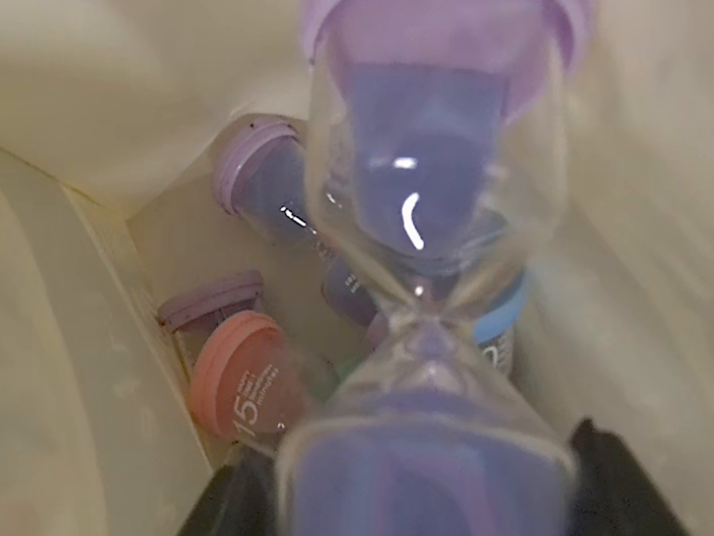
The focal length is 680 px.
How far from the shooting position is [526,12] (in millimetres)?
86

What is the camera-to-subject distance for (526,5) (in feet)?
0.280

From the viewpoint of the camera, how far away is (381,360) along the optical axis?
0.295ft

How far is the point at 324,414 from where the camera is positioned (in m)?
0.087

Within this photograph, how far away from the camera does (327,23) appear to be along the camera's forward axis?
0.300 ft

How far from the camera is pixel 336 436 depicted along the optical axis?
8.3 centimetres

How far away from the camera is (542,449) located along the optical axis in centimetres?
8.3
